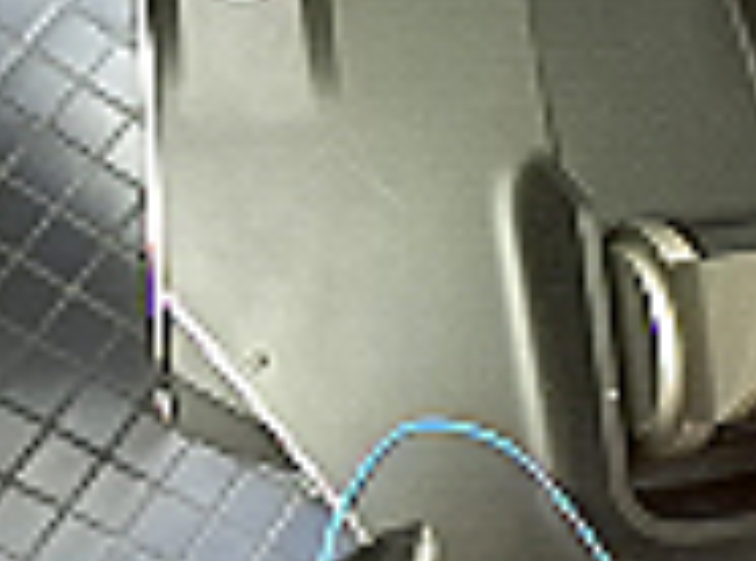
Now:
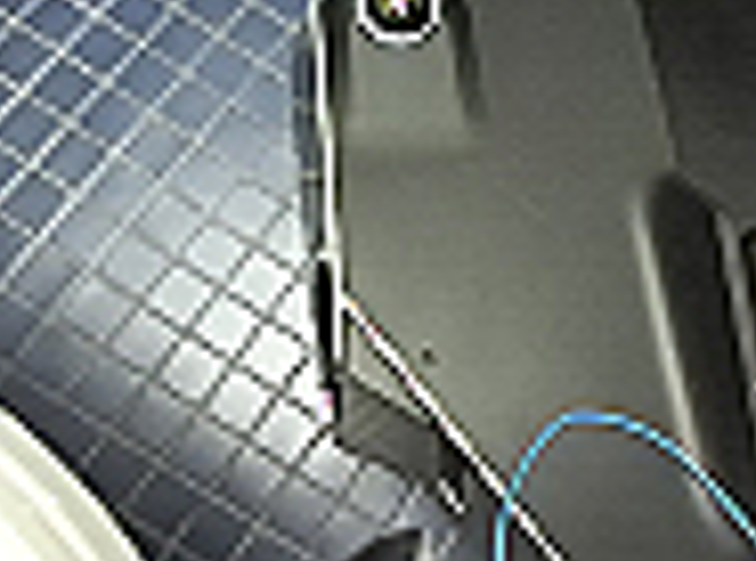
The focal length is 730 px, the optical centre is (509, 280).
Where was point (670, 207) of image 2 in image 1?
[537, 194]
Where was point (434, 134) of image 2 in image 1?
[277, 103]
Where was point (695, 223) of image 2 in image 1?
[558, 216]
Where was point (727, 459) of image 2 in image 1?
[574, 466]
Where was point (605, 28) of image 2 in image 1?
out of view
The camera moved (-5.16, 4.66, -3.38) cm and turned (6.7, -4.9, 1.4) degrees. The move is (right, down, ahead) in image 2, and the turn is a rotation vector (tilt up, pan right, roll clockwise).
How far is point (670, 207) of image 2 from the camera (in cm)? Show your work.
In image 1: (537, 194)
Lens distortion: small
With the camera's turn undone = (537, 194) rotated by (-6.7, 4.9, -1.4) degrees = (598, 278)
Shift in x = 598 - 670 = -72 px
Pixels from centre = 598 - 509 = 89 px
Depth = (focal length * move right - pixels from centre * move ahead) / shift = (730 * (-5.16) - 89 * (-3.38)) / (-72) = (-3766.8 - (-300.82)) / (-72) = -3465.98 / (-72) = 48.1 cm
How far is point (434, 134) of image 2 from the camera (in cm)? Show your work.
In image 1: (277, 103)
Lens distortion: small
With the camera's turn undone = (277, 103) rotated by (-6.7, 4.9, -1.4) degrees = (345, 199)
Shift in x = 345 - 434 = -89 px
Pixels from centre = 345 - 509 = -164 px
Depth = (focal length * move right - pixels from centre * move ahead) / shift = (730 * (-5.16) - (-164) * (-3.38)) / (-89) = (-3766.8 - 554.32) / (-89) = -4321.12 / (-89) = 48.6 cm
